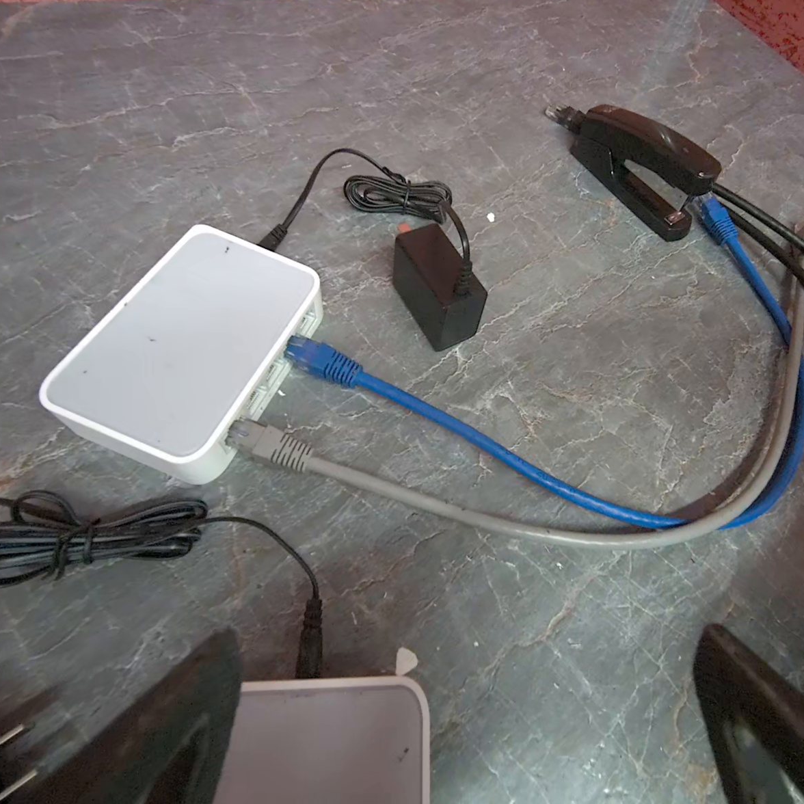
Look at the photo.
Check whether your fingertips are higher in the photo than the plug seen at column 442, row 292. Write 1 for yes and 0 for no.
0
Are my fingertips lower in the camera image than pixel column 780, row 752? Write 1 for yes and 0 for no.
0
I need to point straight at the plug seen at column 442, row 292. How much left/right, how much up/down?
left 9 mm, then up 28 mm
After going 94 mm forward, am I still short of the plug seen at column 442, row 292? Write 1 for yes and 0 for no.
1
